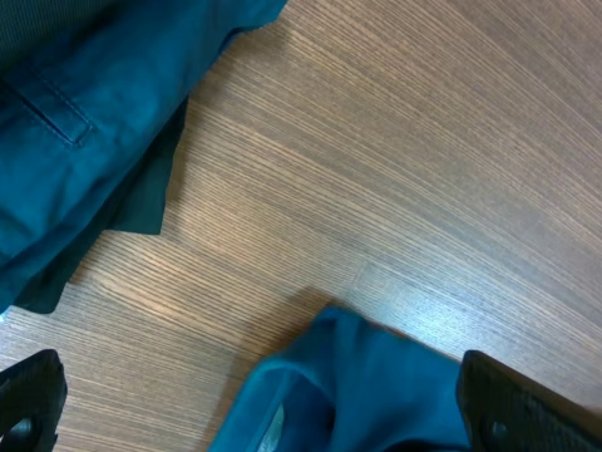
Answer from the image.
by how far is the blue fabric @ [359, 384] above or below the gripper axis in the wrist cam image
Down: 15.0 cm

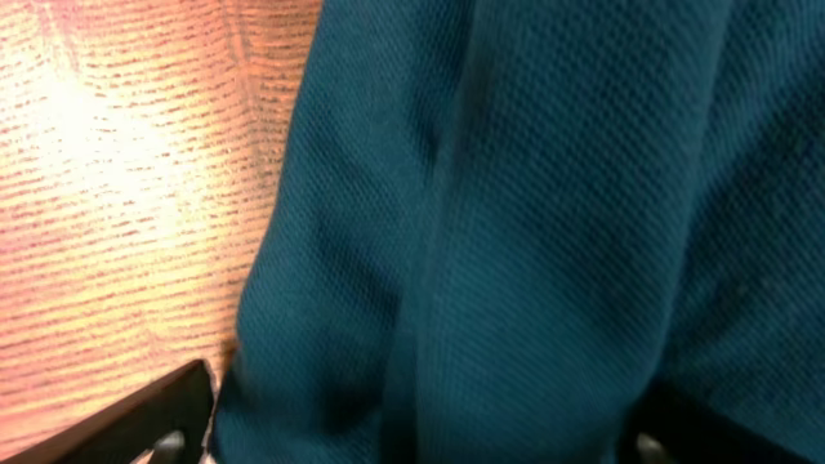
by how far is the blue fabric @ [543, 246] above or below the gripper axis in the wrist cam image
Up: 3.9 cm

